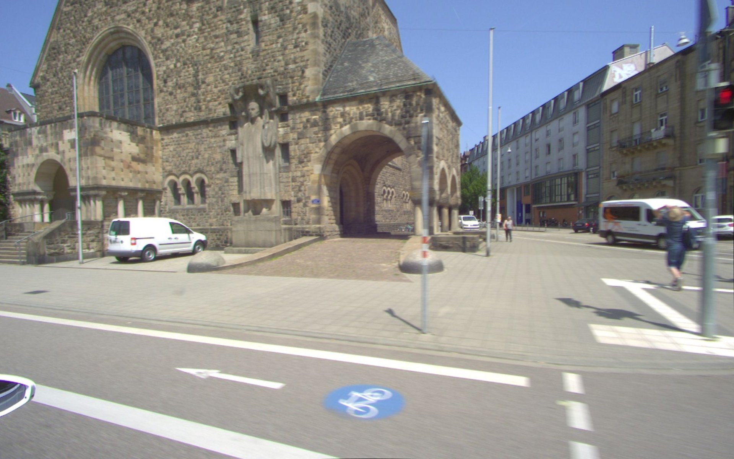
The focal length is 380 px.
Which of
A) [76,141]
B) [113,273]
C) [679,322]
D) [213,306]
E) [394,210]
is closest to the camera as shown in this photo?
[679,322]

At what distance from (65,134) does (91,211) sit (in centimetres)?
409

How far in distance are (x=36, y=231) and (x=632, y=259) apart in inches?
1095

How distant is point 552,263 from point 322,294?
7933mm

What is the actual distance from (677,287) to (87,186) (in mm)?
23472

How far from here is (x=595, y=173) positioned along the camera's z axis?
4746cm

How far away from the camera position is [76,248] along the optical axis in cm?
1744

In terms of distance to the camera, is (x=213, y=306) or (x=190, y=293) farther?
(x=190, y=293)

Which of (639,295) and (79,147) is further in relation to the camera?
(79,147)

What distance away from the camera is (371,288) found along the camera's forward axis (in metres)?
8.89

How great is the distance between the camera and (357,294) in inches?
322

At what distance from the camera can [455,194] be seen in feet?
69.5

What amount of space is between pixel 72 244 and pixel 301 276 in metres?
12.9

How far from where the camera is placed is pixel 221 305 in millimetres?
7503

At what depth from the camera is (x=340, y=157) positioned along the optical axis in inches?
751

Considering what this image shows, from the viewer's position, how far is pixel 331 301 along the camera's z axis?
755cm

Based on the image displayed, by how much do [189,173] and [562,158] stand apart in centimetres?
5126

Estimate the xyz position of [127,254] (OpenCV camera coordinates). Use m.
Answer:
(-9.78, 0.68, 15.28)

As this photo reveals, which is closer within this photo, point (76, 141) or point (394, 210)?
point (76, 141)

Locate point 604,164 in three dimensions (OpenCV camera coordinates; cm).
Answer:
(2845, -833, 4501)

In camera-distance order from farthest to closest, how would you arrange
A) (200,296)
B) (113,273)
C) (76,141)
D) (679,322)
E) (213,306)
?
(76,141) > (113,273) > (200,296) > (213,306) > (679,322)

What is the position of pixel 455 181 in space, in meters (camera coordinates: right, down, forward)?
(4.85, -2.93, 20.77)

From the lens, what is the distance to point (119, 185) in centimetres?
1917
